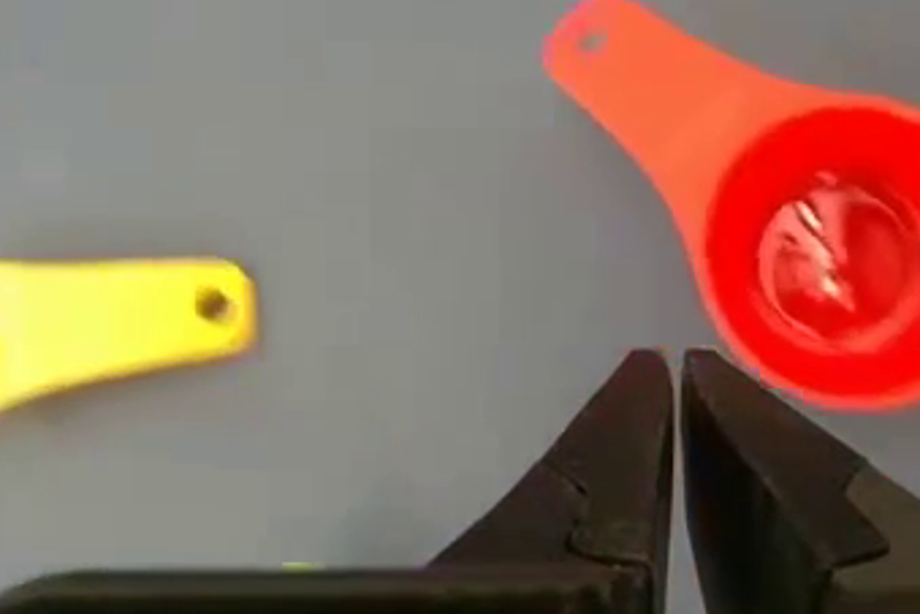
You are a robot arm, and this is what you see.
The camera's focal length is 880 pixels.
The lateral move that lines the hand up with the red cup is 0.06 metres right.
The red cup lies ahead of the gripper tips, along the gripper axis, by 0.14 metres.
